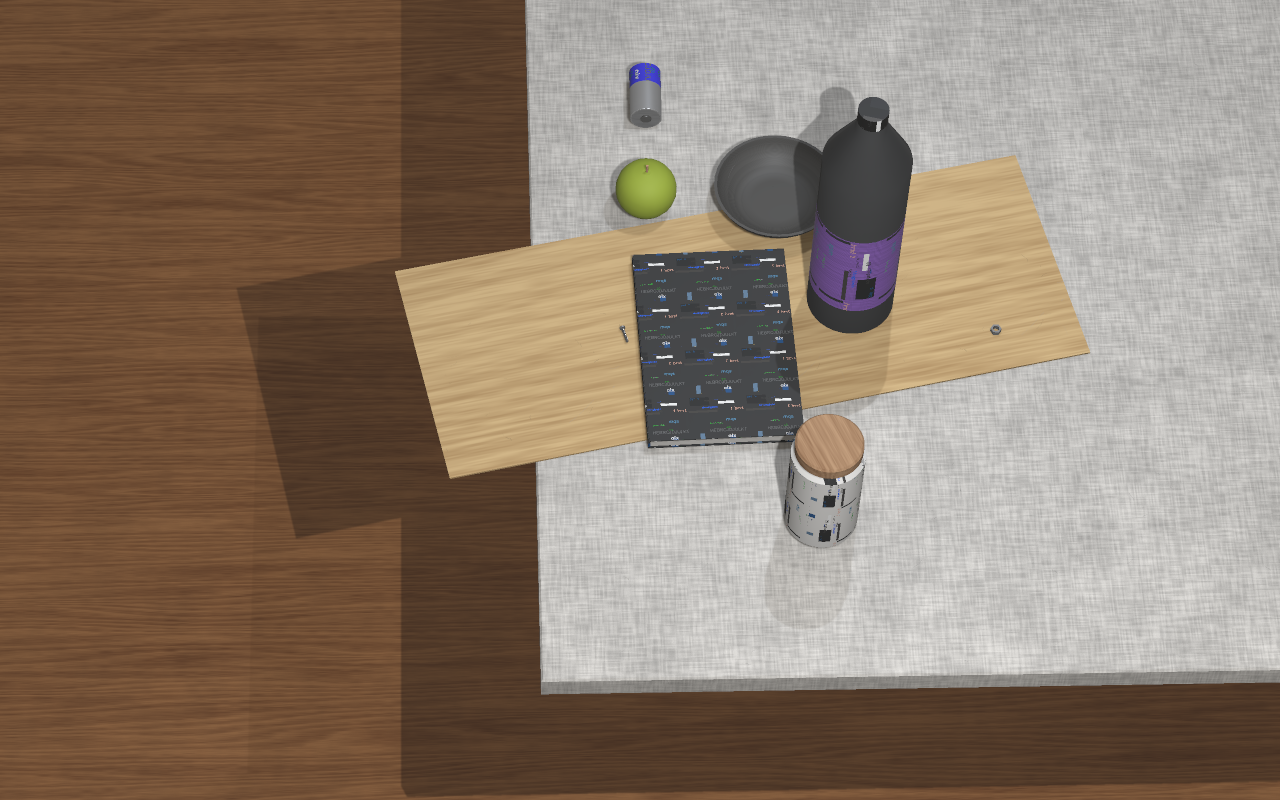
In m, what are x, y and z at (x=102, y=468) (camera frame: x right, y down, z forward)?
(-0.659, 0.084, 4.757)

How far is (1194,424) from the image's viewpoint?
12.677ft

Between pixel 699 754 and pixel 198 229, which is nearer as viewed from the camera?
pixel 699 754

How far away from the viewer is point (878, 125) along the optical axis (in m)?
3.673

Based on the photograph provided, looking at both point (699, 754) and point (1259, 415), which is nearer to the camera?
point (1259, 415)

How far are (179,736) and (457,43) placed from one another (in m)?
1.089

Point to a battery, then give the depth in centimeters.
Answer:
[645,95], 403.2 centimeters

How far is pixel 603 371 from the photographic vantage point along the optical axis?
3877 mm

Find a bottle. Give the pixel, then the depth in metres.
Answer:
(859,222), 3.753 metres

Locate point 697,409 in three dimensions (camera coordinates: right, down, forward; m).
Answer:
(0.057, 0.009, 3.839)

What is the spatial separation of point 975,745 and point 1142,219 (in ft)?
2.741

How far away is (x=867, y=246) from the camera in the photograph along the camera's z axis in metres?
3.786

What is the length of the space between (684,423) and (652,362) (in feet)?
0.258

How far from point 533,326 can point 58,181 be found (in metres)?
1.283

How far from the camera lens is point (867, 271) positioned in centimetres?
382.2

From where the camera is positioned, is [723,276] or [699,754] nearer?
[723,276]

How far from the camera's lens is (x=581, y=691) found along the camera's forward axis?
3701 mm

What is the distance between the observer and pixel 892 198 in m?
3.732

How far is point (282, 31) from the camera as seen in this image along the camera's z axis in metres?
5.143
